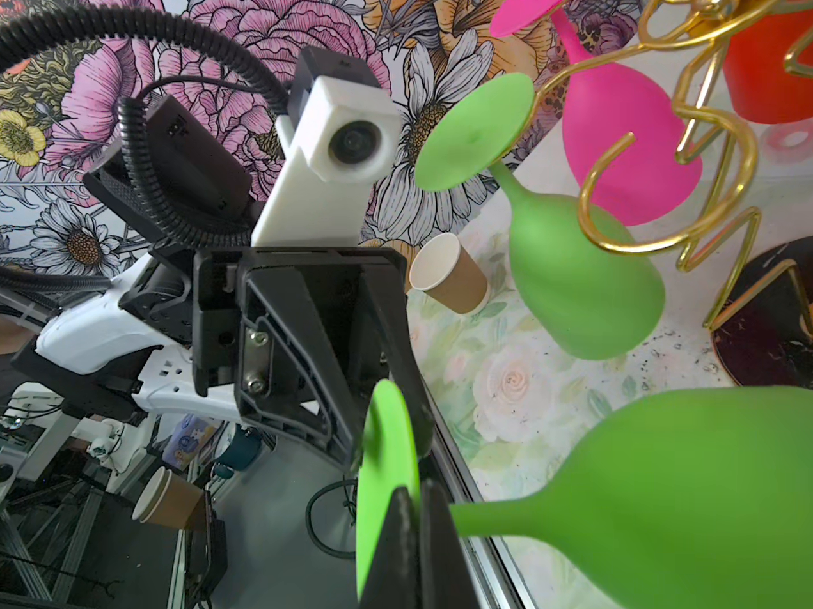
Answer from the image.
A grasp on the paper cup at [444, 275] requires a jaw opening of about 3 in.
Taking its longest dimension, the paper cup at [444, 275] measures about 4 in.
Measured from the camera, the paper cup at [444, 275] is 22 in away.
